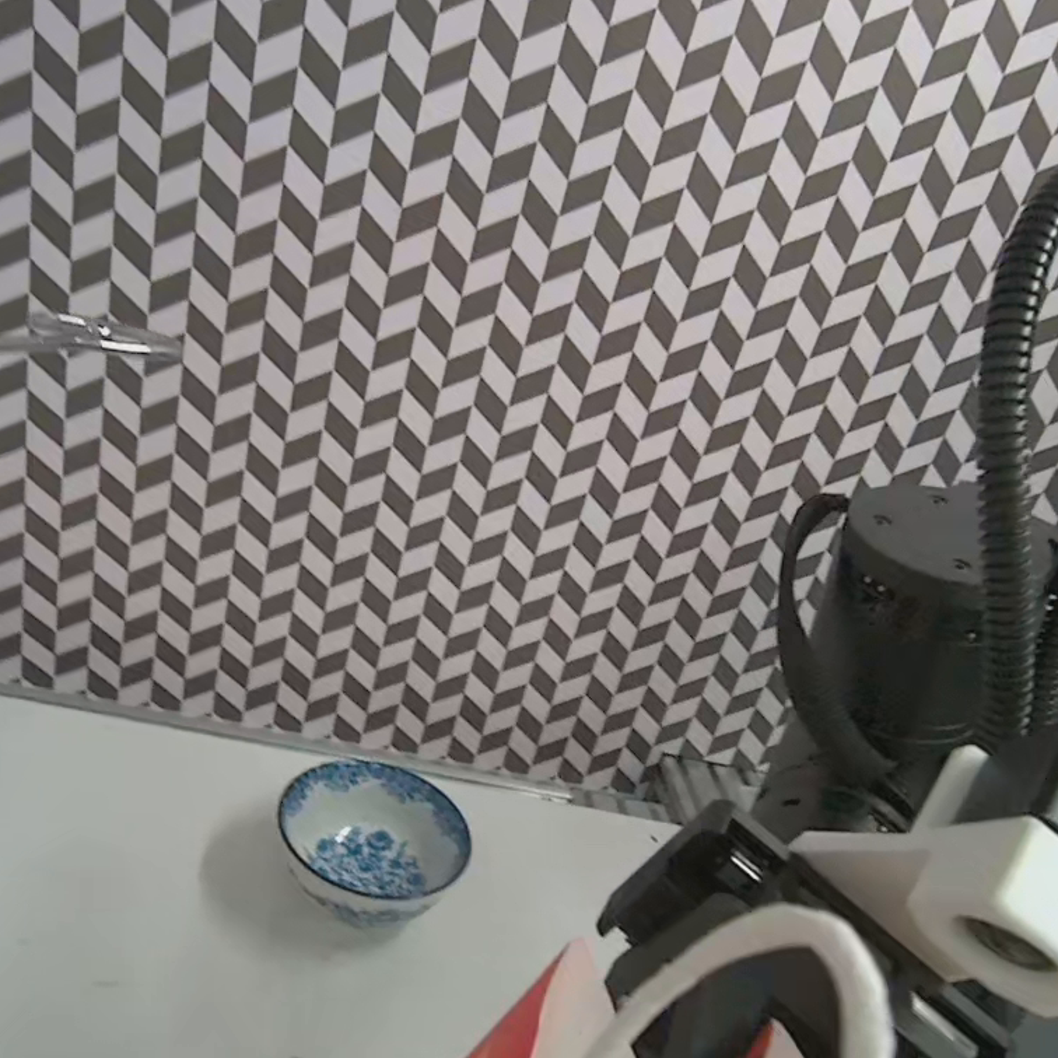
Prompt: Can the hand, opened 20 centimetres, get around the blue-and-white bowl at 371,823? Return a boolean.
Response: true

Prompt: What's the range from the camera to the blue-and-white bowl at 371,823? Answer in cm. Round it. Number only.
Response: 61

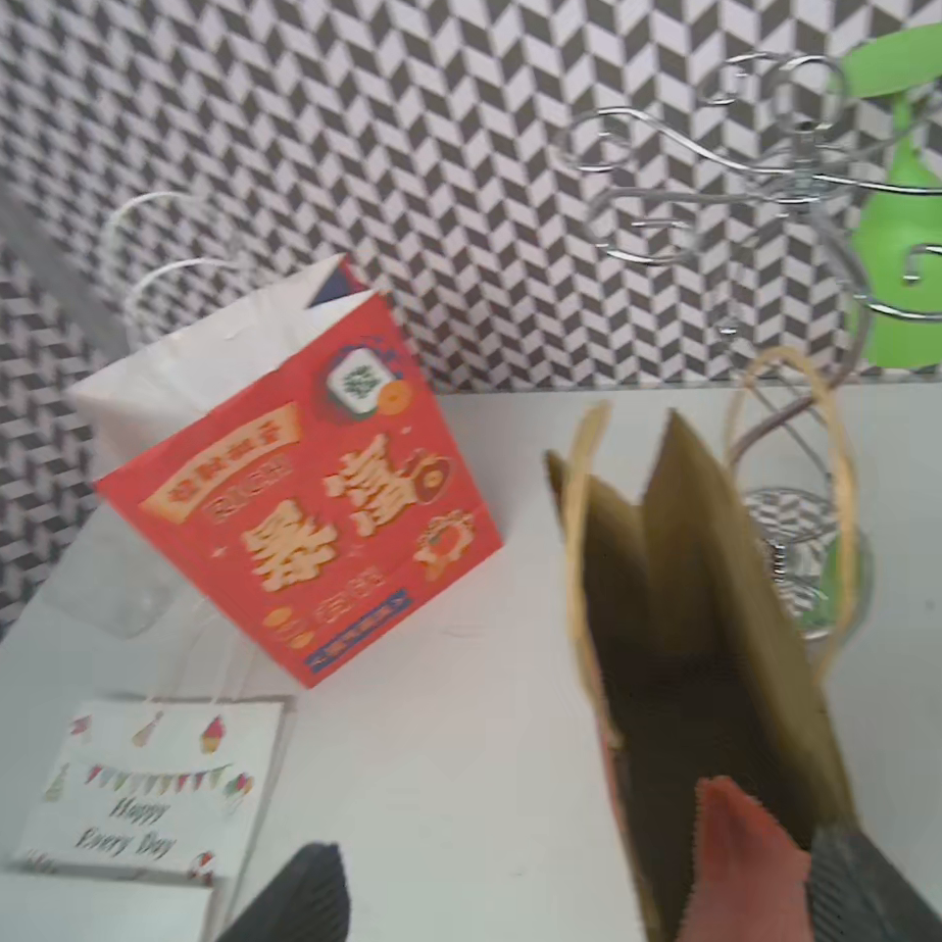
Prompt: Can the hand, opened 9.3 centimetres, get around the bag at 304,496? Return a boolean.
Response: false

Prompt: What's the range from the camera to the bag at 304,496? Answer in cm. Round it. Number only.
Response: 51

